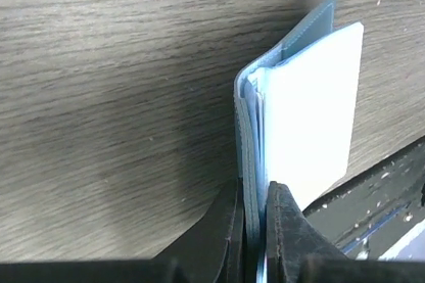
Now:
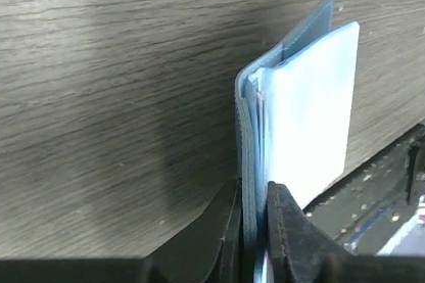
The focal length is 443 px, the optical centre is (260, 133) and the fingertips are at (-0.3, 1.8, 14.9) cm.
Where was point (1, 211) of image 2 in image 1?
[33, 174]
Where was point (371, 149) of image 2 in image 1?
[392, 147]
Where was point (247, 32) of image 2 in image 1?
[285, 18]
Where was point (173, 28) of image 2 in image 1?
[213, 7]
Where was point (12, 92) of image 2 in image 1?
[54, 57]
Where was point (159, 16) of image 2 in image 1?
out of view
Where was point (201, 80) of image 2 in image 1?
[235, 62]
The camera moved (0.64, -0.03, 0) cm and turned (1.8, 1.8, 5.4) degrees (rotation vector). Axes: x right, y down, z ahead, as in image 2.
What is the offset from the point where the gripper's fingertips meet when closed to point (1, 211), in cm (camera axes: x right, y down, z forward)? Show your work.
Same point in image 1: (33, 174)
Lens distortion: small
Corrected for the turn = (33, 174) rotated by (-1.8, -1.8, -5.4) degrees = (20, 211)
Parallax in x = 20 - 1 = 19 px
Pixels from centre = 20 - 260 = -240 px
Depth = (focal length * move right - pixels from centre * move ahead) / parallax = (443 * 0.64 - (-240) * 0) / 19 = (283.52 - 0) / 19 = 283.52 / 19 = 14.9 cm
Right of the camera = (x - centre x) * depth / focal length = (1 - 260) * 14.9 / 443 = -8.7 cm
Down from the camera = (y - centre y) * depth / focal length = (211 - 133) * 14.9 / 443 = 2.6 cm
Offset = (right, down, depth) - fingertips = (-8.7, 2.6, 14.9) - (-0.3, 1.8, 14.9) = (-8.4, 0.8, 0.0) cm
Between the fingers? no
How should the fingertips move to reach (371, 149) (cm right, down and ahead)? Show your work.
Same point in image 1: (392, 147)
Lens distortion: small
Corrected for the turn = (392, 147) rotated by (-1.8, -1.8, -5.4) degrees = (379, 149)
Parallax in x = 379 - 371 = 8 px, too small to triangulate
Estimated depth ~ 36.9 cm
Right of the camera = (x - centre x) * depth / focal length = (371 - 260) * 36.9 / 443 = 9.2 cm
Down from the camera = (y - centre y) * depth / focal length = (149 - 133) * 36.9 / 443 = 1.3 cm
Offset = (right, down, depth) - fingertips = (9.2, 1.3, 36.9) - (-0.3, 1.8, 14.9) = (9.5, -0.5, 22.0) cm
Between the fingers? no
